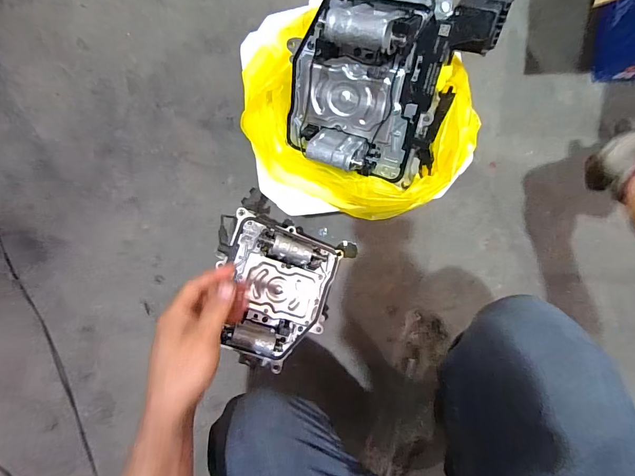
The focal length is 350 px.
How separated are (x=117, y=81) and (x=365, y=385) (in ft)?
2.844

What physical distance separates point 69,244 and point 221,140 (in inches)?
17.15

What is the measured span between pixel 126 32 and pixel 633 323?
1.207 metres

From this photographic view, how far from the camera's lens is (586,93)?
646 millimetres

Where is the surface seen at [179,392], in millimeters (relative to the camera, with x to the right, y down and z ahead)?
(-119, 132, 302)

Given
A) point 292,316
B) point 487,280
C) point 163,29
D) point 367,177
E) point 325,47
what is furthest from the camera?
point 163,29

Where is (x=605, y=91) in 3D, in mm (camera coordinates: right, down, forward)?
(516, -264, 639)

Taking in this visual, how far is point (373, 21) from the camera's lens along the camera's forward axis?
0.348 meters

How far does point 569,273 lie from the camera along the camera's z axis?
26.36 inches

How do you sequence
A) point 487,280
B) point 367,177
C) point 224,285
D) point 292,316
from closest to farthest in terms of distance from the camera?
point 224,285
point 367,177
point 292,316
point 487,280

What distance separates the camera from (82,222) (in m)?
0.810

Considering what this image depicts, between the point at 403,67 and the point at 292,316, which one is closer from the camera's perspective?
the point at 403,67

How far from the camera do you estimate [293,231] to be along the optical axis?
646 millimetres

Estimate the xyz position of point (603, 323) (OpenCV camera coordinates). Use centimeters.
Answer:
(53.3, 15.9, 67.4)

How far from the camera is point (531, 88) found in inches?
26.04

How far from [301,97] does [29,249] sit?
2.588 feet

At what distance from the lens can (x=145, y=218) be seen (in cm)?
77.5

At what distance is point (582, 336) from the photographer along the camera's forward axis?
31.9cm

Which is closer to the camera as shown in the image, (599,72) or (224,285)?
(224,285)

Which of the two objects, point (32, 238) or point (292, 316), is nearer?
point (292, 316)

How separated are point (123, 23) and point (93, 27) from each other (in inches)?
3.13

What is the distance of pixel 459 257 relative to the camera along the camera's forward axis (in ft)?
2.292

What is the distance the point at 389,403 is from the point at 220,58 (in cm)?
81.1
